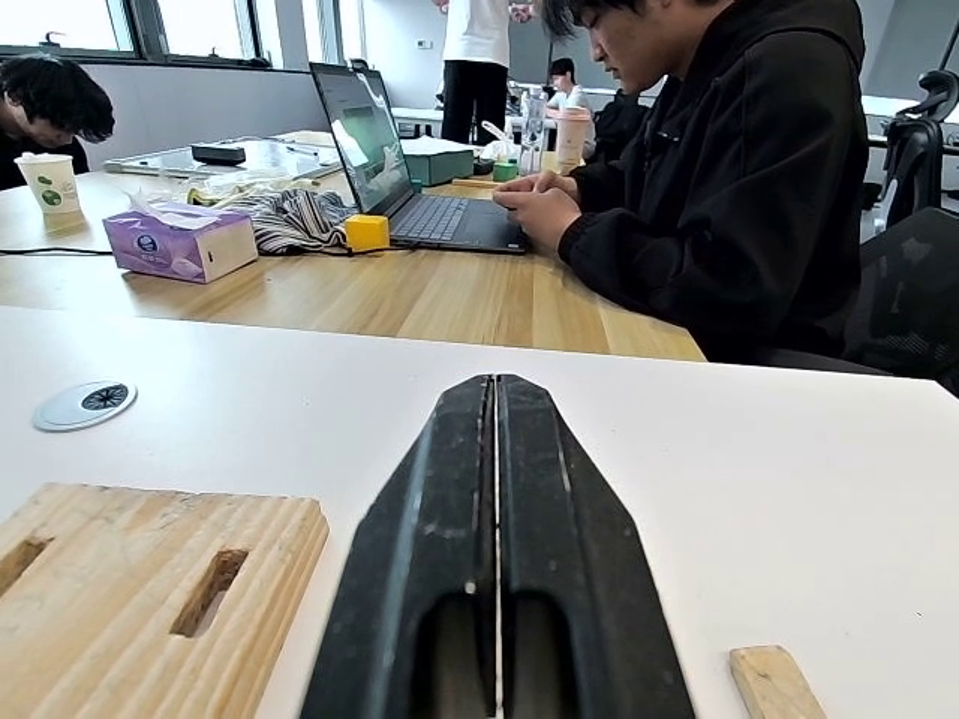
The vector from the cup seen at 48,173 to the purple tissue pack seen at 174,247 has a length of 42.2 centimeters.
Along its longest axis, the cup seen at 48,173 measures 8.7 centimeters.
